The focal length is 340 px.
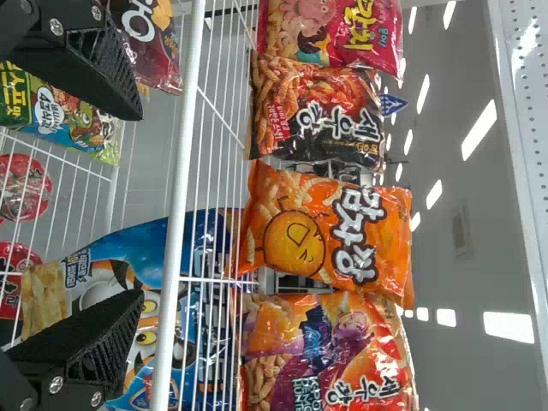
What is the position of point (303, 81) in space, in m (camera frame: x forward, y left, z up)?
(0.461, -0.035, 0.167)

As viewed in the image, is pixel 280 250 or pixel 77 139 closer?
pixel 280 250

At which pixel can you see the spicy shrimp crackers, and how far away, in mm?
[318,111], 451 mm

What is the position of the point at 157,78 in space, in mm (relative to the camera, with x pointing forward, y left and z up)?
(496, 178, 186)

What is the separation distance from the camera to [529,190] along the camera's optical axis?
43.5 centimetres

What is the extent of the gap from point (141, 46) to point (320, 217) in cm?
34.1

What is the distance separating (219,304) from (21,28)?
0.39m

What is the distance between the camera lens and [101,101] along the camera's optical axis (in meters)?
0.14

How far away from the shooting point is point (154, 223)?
0.45 meters

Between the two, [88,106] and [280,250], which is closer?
[280,250]

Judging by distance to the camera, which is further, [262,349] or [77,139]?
[77,139]

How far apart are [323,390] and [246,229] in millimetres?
203

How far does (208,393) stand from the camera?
0.41 m

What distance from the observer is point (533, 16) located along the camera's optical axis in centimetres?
49.2

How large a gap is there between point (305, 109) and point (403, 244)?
0.698ft

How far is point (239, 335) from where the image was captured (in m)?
0.39

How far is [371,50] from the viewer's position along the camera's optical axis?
49.9cm

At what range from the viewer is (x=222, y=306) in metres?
0.43
